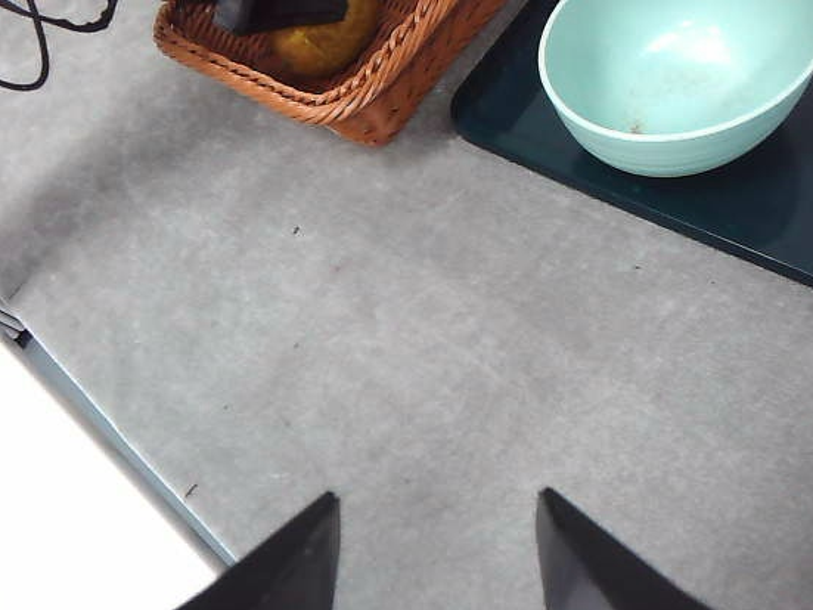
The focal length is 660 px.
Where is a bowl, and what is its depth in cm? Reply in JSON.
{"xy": [683, 74], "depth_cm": 34.5}
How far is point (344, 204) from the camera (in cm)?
39.2
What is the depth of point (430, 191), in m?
0.376
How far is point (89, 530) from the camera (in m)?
0.354
